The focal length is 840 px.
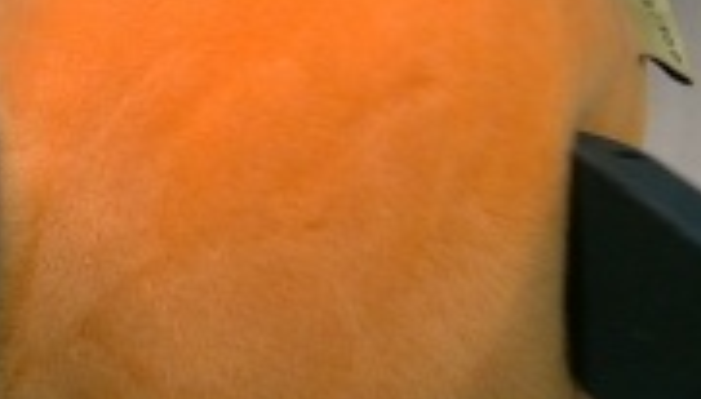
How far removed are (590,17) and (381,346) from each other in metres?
0.051

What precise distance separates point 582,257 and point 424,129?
21 mm

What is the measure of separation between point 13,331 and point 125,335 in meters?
0.012

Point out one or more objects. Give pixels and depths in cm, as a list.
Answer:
- small yellow tag (656, 29): 23.3 cm
- orange plush toy (280, 222): 8.0 cm

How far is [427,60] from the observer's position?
0.085m

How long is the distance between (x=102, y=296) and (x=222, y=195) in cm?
1.5

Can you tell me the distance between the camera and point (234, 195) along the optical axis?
79 mm

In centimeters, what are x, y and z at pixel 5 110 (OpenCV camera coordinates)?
(-3.6, -0.9, 8.3)

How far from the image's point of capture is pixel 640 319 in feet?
0.270

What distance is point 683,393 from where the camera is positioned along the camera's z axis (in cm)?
7.8

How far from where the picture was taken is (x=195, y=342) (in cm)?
7.8

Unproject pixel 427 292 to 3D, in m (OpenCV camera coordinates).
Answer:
(0.007, 0.009, 0.082)

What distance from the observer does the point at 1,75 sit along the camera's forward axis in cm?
8.5

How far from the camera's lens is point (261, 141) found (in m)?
0.081

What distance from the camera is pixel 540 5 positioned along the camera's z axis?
0.108 m
